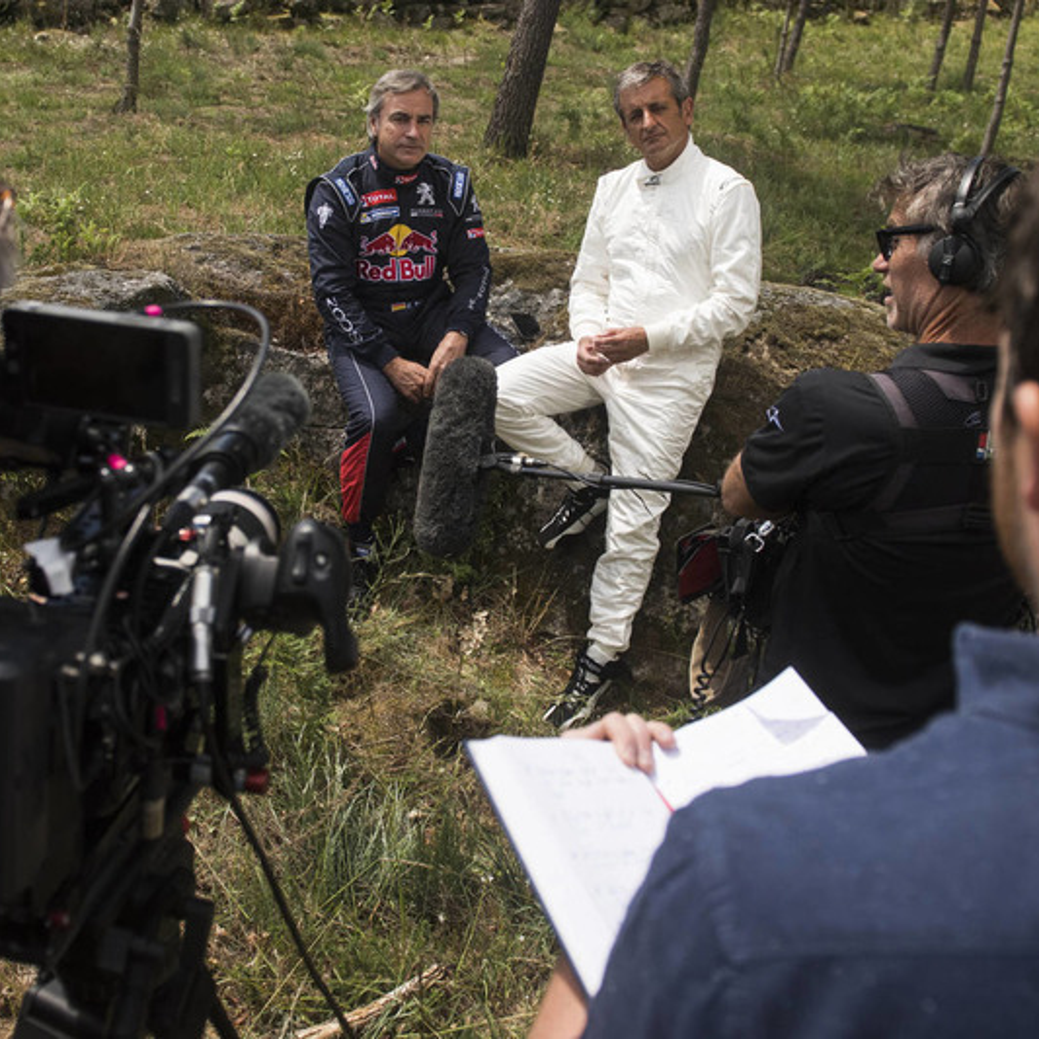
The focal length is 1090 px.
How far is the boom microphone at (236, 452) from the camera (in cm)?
163.6
